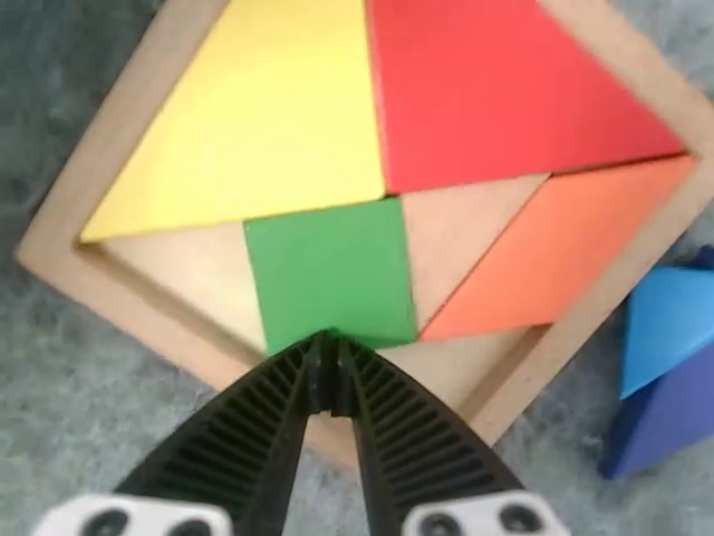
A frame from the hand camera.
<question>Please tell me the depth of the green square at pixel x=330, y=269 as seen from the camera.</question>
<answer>11.5 cm from the camera.</answer>
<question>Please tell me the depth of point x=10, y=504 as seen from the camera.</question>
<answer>13.6 cm from the camera.</answer>
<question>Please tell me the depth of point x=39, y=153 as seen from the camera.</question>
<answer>11.4 cm from the camera.</answer>
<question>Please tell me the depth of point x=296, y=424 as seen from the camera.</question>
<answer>10.3 cm from the camera.</answer>
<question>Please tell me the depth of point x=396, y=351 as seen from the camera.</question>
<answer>12.8 cm from the camera.</answer>
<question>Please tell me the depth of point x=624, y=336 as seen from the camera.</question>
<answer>13.4 cm from the camera.</answer>
